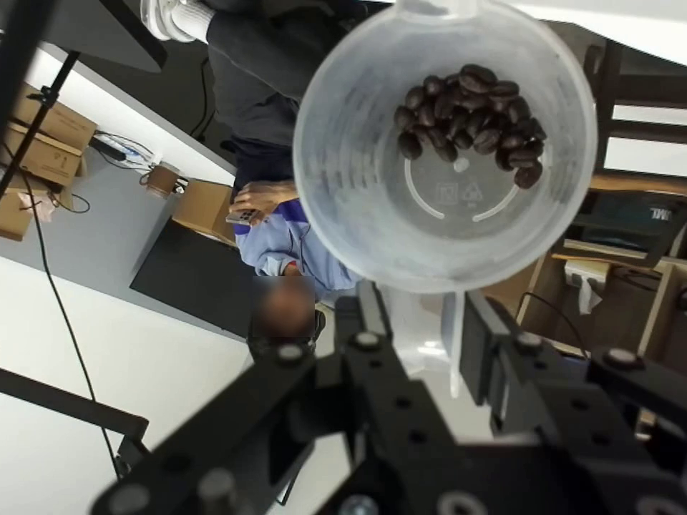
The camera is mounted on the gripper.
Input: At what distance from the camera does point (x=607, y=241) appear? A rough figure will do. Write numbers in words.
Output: Five feet
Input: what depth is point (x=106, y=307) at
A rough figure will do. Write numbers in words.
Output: Seven feet
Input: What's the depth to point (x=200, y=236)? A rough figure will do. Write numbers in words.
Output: Seven feet
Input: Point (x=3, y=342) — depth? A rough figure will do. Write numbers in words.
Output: Six feet
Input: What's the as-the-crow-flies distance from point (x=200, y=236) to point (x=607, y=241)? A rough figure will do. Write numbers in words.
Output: Five feet
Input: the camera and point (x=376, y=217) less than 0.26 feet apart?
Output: No
